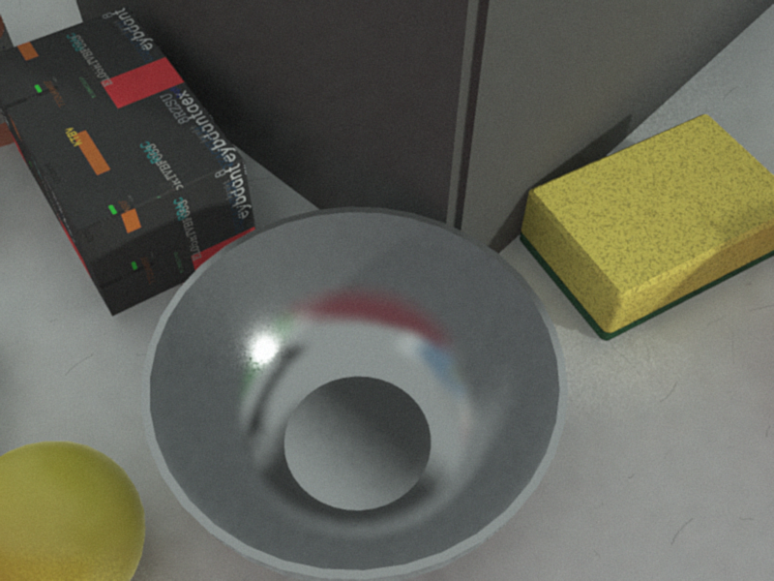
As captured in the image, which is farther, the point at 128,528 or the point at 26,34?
the point at 26,34

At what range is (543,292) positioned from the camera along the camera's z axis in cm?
43.3

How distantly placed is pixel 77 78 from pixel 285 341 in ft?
0.53

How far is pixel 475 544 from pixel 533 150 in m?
0.18

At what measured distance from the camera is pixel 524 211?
1.443 ft

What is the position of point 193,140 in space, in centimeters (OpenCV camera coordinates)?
(-8.6, -6.7, 40.2)

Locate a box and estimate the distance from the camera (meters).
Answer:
[124, 156], 0.396 meters

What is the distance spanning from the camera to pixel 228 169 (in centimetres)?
39.6

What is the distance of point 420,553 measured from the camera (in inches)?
13.14

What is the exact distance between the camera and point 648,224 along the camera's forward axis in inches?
16.18

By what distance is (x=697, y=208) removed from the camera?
0.42m

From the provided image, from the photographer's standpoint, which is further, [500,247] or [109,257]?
[500,247]

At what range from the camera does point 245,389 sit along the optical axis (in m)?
0.39

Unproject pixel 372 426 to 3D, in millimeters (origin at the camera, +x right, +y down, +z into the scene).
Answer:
(-6, 58, 387)

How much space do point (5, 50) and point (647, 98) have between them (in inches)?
12.86

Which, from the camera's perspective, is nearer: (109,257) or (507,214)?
(109,257)

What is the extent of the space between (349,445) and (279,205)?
5.58 inches

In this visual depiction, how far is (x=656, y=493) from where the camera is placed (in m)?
0.38

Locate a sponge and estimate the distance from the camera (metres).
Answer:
[652, 225], 0.411 metres
